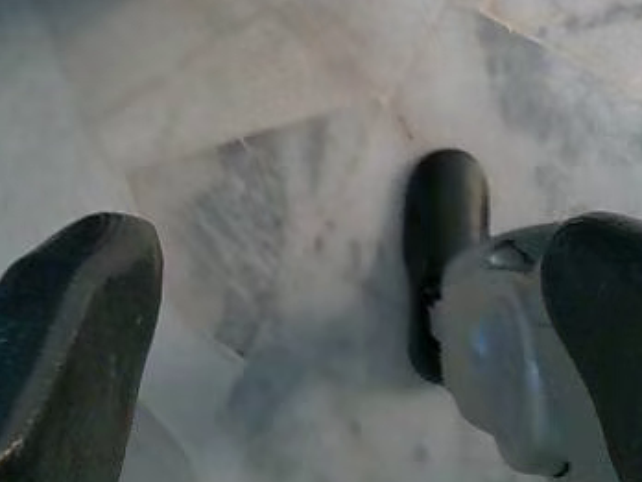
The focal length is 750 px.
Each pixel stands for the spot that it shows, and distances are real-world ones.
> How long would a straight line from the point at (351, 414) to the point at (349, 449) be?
1.2 inches
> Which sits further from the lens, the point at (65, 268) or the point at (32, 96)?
The point at (32, 96)
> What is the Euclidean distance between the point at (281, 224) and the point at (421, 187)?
4.8 inches
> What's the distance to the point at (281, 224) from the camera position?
25.4 inches
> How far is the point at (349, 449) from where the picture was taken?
25.7 inches
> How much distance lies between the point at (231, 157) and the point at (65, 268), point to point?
22.6 inches
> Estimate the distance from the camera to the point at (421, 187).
24.7 inches
